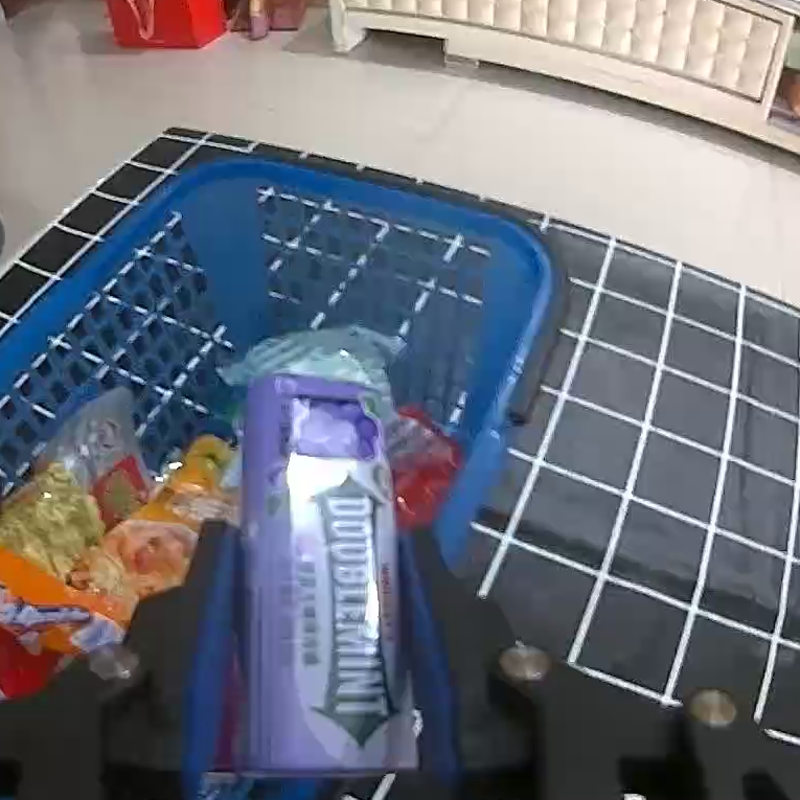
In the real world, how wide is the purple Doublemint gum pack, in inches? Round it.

Around 1 in.

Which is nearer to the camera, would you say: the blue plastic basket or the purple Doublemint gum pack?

The purple Doublemint gum pack.

